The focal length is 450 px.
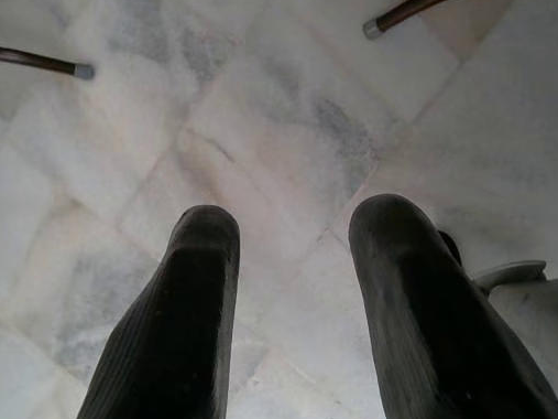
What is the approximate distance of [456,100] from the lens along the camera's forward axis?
0.632m

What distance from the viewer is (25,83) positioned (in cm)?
78.3

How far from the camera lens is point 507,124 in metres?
0.621

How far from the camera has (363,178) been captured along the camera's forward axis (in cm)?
65.8

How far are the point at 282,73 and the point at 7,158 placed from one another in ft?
1.681

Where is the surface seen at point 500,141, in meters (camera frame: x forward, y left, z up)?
(0.623, -0.301, 0.092)

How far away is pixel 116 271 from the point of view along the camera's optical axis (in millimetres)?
738

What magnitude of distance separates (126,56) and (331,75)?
339 mm

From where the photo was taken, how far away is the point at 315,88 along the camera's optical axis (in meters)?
0.669

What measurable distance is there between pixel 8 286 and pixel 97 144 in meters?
0.302

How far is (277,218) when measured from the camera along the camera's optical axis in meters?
0.682

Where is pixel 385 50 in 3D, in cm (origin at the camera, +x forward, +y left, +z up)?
(64.9, -15.2, 22.7)

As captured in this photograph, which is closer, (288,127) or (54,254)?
(288,127)

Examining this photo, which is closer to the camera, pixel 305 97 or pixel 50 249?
pixel 305 97

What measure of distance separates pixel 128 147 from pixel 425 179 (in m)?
0.464

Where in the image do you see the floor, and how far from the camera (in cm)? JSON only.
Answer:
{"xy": [241, 84], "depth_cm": 69.0}

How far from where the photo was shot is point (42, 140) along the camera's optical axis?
769 millimetres
